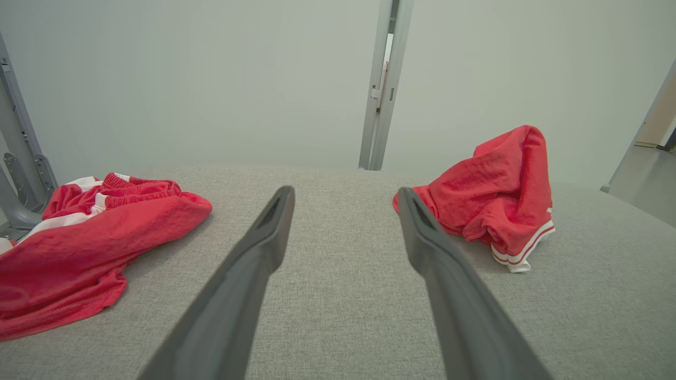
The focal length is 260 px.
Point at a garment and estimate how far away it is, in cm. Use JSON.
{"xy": [497, 190], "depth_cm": 29.4}
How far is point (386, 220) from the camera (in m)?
0.357
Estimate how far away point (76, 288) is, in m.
0.210
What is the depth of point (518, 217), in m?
0.282
